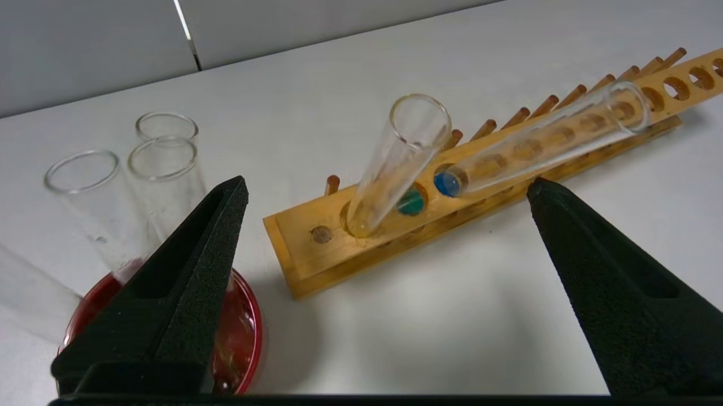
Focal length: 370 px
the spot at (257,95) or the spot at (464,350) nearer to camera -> Should be the spot at (464,350).
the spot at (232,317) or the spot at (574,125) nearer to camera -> Should be the spot at (232,317).
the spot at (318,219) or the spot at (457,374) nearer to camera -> Should be the spot at (318,219).
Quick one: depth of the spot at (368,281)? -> Around 10.5 inches.
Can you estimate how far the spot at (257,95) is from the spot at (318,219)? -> I'd say 7.0 inches.
